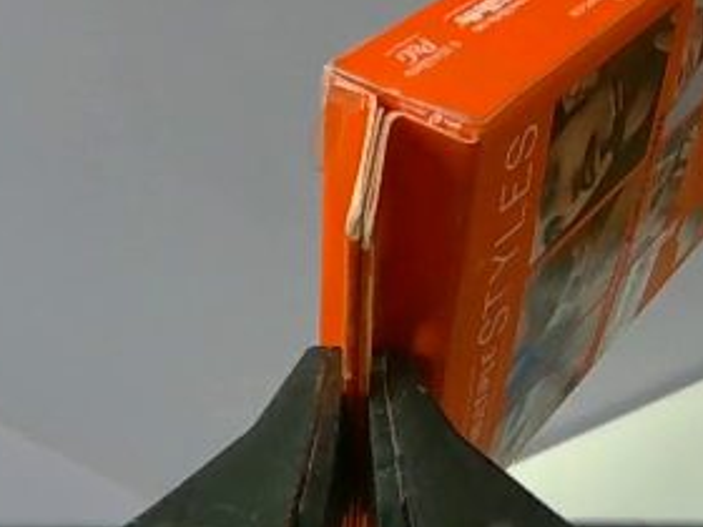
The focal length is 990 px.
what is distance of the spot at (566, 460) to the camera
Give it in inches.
It's 35.0 in away.

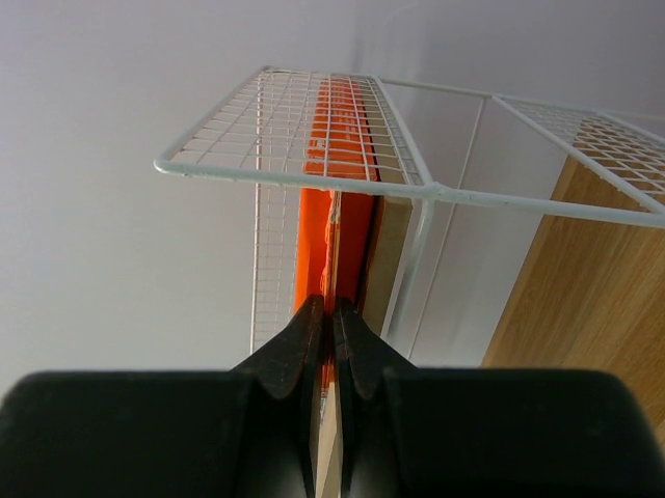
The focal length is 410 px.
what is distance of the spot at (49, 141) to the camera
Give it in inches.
It's 12.7 in away.

